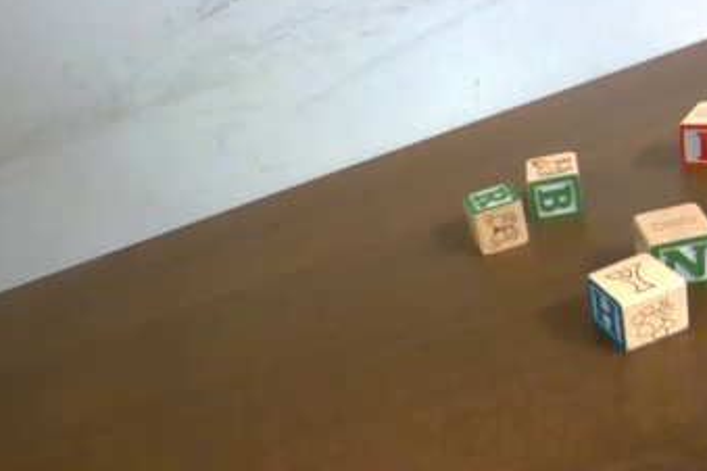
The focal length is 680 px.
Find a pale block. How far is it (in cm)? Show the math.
Pixel: (635, 288)
Edges: (624, 262), (655, 341)
Span in the image = √((655 - 624)² + (341 - 262)²) = 85 px
Physical span ≈ 4.0 cm
Depth = focal length × physical span / span in the image = 680 × 4.0 / 85 = 32.0 cm
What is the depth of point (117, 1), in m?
0.538
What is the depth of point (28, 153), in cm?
60.2
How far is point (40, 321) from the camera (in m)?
0.585
